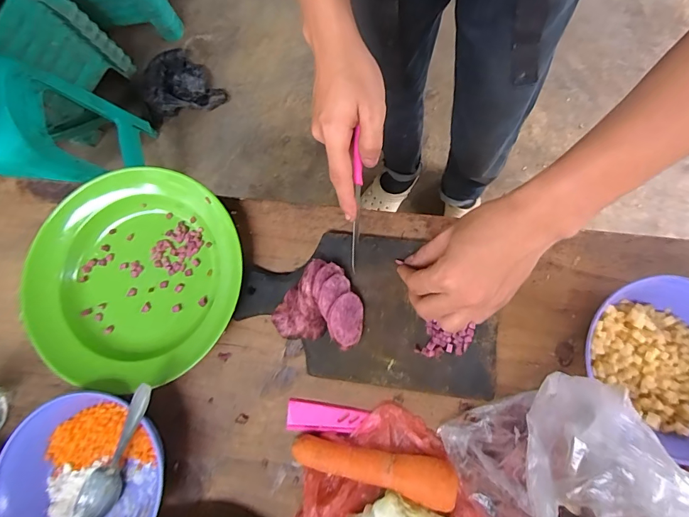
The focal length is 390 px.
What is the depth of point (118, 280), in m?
0.370
